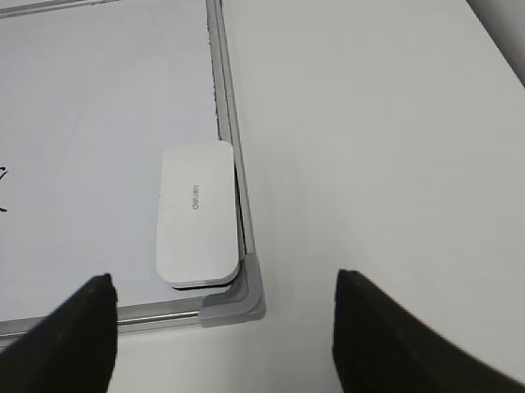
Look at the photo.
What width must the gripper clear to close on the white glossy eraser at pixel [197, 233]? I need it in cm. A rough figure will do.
Roughly 6 centimetres.
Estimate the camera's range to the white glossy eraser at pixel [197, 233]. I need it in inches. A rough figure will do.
15 inches from the camera.
